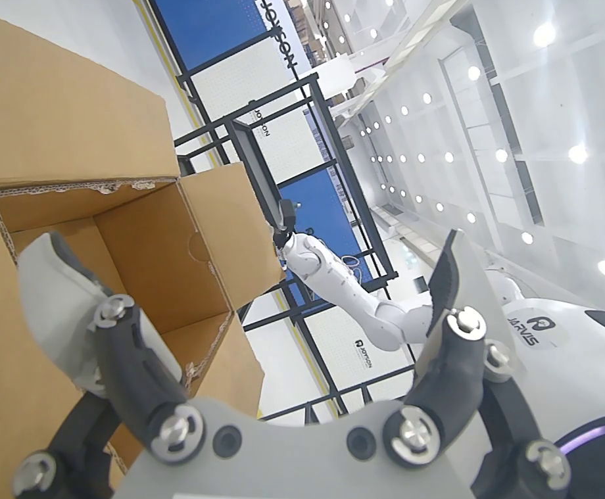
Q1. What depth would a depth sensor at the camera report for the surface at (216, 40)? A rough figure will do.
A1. Measured from the camera, the surface at (216, 40) is 2.9 meters away.

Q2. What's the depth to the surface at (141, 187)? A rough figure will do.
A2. The surface at (141, 187) sits 0.4 meters from the camera.

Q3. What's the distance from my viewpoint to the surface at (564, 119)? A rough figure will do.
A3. The estimated depth of the surface at (564, 119) from the camera is 3.7 meters.

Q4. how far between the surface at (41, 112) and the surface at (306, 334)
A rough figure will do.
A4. Taking depth into account, the surface at (41, 112) and the surface at (306, 334) are 3.6 meters apart.

